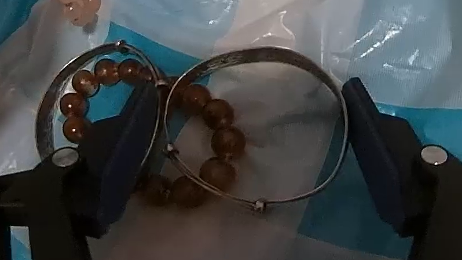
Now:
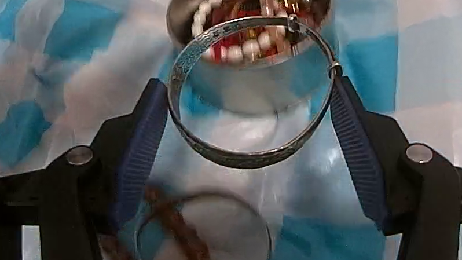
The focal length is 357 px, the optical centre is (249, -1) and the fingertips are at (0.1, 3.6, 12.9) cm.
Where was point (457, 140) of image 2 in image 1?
out of view
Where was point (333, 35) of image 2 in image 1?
out of view
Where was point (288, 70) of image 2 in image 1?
out of view
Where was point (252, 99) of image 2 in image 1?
out of view
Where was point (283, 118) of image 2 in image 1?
out of view
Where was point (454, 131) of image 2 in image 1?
out of view
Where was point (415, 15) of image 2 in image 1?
out of view
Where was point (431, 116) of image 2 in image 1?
out of view
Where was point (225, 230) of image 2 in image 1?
[271, 100]
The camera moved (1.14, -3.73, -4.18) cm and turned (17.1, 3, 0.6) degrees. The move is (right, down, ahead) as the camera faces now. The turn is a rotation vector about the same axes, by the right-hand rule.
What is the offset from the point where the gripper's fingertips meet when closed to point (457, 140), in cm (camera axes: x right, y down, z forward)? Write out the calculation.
In image 1: out of view, so can't triangulate
Depth ≈ 13.4 cm
Right of the camera ≈ 9.6 cm
Down from the camera ≈ 6.5 cm
From the fingertips = (right, down, depth) − fingertips = (9.6, 6.5, 13.4) − (0.1, 3.6, 12.9) = (9.5, 2.9, 0.5) cm
Would the fingertips close on that exact spot? no
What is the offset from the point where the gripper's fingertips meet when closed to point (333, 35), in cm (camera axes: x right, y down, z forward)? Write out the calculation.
In image 1: out of view, so can't triangulate
Depth ≈ 20.1 cm
Right of the camera ≈ 4.9 cm
Down from the camera ≈ 2.1 cm
From the fingertips = (right, down, depth) − fingertips = (4.9, 2.1, 20.1) − (0.1, 3.6, 12.9) = (4.8, -1.5, 7.2) cm
Would the fingertips close on that exact spot? no
